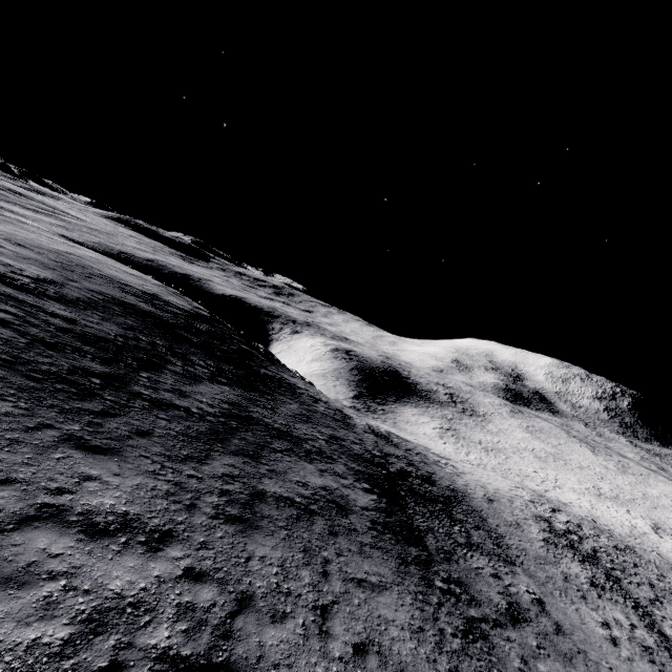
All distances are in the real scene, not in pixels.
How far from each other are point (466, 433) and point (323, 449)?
66.4 m

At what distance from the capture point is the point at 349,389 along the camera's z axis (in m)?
77.9

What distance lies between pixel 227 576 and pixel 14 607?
12.1 feet

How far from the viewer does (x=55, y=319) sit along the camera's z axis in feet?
45.7

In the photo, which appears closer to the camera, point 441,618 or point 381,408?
point 441,618

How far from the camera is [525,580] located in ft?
59.3

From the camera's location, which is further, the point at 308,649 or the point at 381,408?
the point at 381,408

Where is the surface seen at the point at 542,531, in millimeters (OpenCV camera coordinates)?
(16465, 15627, 26812)

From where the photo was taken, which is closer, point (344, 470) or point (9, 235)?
point (344, 470)

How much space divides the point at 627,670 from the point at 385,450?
1570cm

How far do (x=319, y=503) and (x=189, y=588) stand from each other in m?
7.07

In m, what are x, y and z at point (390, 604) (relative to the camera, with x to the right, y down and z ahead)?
(1.59, 7.87, 9.86)

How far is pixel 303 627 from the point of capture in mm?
7285

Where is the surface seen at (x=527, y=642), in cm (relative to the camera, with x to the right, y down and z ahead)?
(710, 1134, 1245)

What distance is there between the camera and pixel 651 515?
5050cm

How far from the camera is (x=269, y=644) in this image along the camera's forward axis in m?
6.45

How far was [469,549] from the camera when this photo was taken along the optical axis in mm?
17953

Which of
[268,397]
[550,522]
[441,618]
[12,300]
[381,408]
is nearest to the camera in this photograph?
[441,618]

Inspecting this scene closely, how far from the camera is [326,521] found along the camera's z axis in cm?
1214

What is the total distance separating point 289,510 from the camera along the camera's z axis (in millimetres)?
11328

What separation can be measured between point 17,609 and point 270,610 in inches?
174

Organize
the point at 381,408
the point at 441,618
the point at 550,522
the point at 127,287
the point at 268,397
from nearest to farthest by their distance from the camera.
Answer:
1. the point at 441,618
2. the point at 268,397
3. the point at 127,287
4. the point at 550,522
5. the point at 381,408

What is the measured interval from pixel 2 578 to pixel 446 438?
2804 inches
